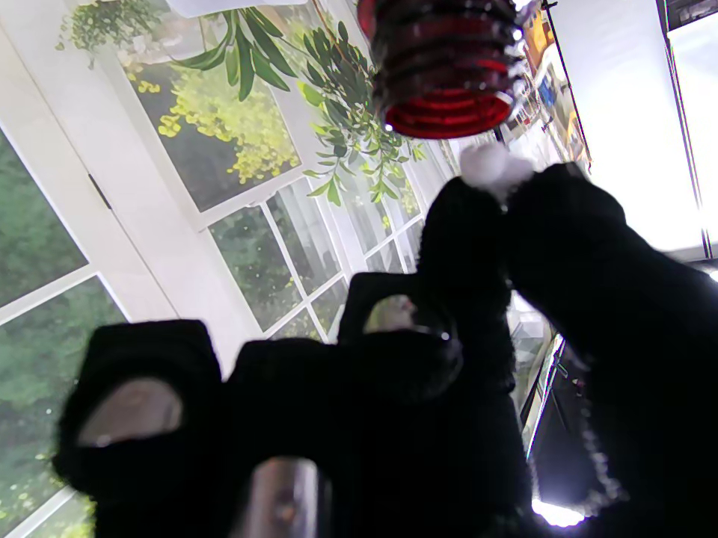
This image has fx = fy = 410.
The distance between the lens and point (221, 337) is 0.503 m.
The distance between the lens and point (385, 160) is 0.791 m.
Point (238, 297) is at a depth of 0.524 m.
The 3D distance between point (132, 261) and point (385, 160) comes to 0.512 m.
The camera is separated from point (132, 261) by 0.422 m.
